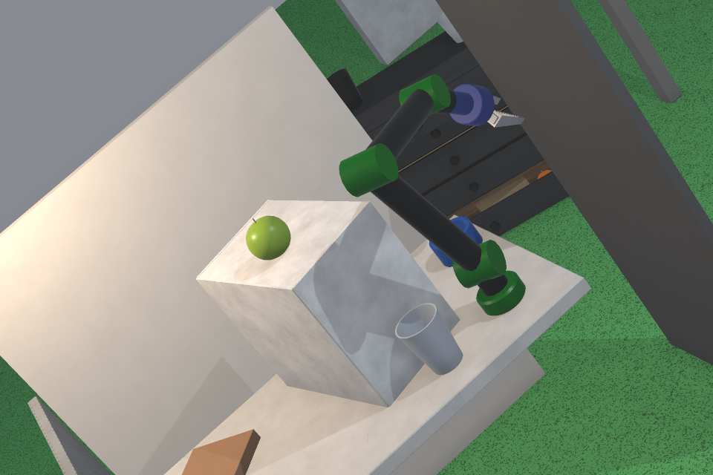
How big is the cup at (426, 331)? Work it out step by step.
Actual size ≈ 12.6 cm
Opposite edges: (407, 312), (458, 363)
Apparent size = √((458 - 407)² + (363 - 312)²) = 72 px
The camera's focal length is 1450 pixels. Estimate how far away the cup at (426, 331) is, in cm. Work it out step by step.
Distance = focal length · actual size / apparent size = 1450 · 12.6 / 72 = 253.8 cm
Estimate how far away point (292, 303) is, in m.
2.480
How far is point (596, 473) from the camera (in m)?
3.070
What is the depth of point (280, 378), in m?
2.874
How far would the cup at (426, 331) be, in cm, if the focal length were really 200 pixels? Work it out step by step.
Distance = focal length · actual size / apparent size = 200 · 12.6 / 72 = 35.0 cm
